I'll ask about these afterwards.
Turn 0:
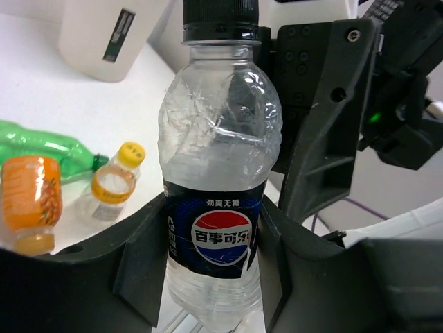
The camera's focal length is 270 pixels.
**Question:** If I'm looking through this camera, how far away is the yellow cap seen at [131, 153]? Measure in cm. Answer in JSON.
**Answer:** {"result_cm": 32.9}

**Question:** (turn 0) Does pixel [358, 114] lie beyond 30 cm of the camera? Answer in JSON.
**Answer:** {"result": false}

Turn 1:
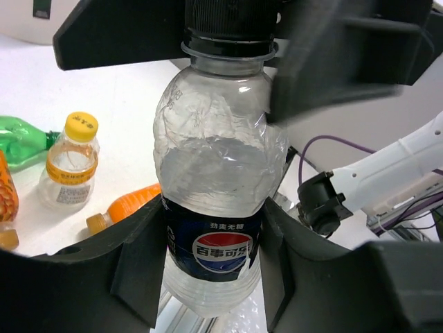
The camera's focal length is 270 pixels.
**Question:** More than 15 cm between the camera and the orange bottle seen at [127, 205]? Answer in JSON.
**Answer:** {"result": true}

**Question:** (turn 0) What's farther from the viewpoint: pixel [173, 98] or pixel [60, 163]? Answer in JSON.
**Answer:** {"result": "pixel [60, 163]"}

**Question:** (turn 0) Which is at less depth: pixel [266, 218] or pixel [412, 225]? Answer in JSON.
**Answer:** {"result": "pixel [266, 218]"}

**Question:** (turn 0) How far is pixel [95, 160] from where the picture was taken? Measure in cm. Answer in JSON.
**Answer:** {"result_cm": 42.5}

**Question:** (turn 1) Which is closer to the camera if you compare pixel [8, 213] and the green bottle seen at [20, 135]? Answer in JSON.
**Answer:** {"result": "pixel [8, 213]"}

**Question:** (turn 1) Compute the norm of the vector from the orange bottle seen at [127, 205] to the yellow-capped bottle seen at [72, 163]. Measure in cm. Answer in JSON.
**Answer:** {"result_cm": 8.4}

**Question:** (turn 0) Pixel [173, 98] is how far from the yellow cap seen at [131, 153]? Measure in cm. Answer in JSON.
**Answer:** {"result_cm": 23.1}

